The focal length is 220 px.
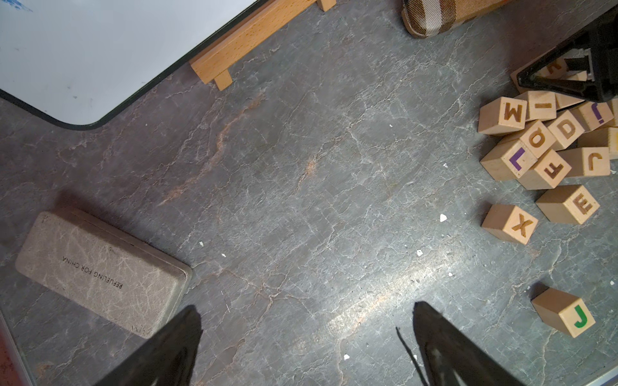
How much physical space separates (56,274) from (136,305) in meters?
0.087

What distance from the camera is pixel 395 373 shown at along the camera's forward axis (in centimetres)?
25.7

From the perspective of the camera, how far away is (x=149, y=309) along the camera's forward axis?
22.3 cm

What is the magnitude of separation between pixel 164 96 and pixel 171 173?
89mm

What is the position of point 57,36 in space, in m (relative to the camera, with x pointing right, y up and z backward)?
(-0.185, 0.108, -0.160)

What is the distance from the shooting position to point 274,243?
261mm

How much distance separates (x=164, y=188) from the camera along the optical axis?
26.2 cm

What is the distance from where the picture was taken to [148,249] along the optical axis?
9.71 inches

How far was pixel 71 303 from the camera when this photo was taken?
10.07 inches

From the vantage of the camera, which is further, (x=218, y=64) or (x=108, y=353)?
(x=108, y=353)

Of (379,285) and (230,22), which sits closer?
(230,22)

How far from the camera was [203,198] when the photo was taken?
0.860 feet

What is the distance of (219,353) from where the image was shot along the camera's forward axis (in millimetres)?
255

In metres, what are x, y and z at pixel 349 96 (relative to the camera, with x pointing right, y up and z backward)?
(0.054, 0.111, -0.269)

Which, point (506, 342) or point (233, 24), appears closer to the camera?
point (233, 24)

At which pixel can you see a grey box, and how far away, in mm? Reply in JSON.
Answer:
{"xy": [100, 270], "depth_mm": 223}

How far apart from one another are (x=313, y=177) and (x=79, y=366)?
34.4 centimetres

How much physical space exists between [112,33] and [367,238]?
0.989 feet
